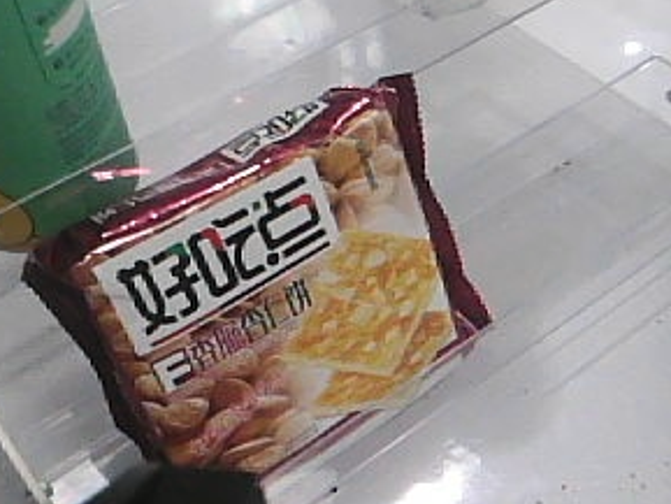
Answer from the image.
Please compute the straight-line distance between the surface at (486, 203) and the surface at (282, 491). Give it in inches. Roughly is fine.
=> 7 inches
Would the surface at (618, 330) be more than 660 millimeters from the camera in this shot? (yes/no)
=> No
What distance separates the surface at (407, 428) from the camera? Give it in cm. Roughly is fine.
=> 45 centimeters
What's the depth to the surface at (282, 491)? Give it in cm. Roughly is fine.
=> 43 centimeters
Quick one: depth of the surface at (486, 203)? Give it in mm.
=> 536 millimeters
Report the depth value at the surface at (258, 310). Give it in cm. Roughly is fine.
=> 39 centimeters
